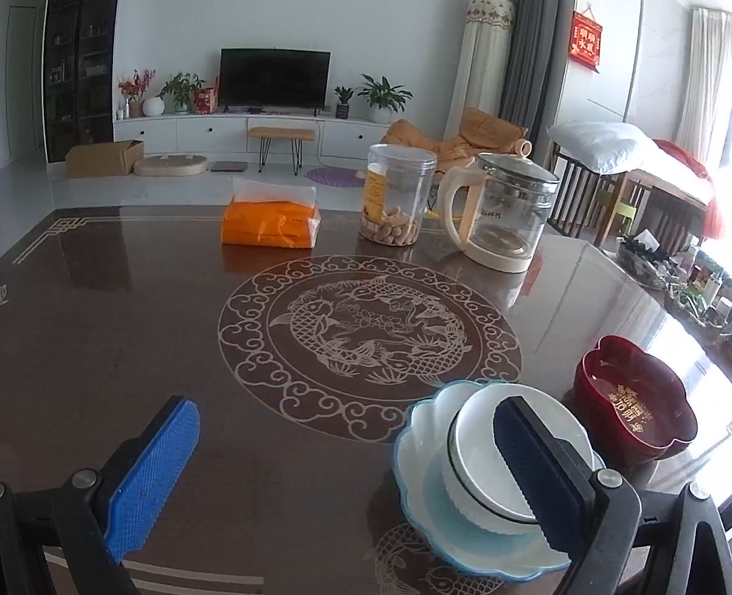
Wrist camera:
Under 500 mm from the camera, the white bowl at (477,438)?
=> Yep.
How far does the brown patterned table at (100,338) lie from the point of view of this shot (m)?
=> Roughly 0.323 m from the viewpoint.
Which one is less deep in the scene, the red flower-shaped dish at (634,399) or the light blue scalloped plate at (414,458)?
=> The light blue scalloped plate, I think.
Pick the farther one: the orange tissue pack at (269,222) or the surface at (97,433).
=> The orange tissue pack at (269,222) is further away.
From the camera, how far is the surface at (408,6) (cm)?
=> Approximately 223.3 cm.
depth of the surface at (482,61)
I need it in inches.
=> It's 88.7 in away.
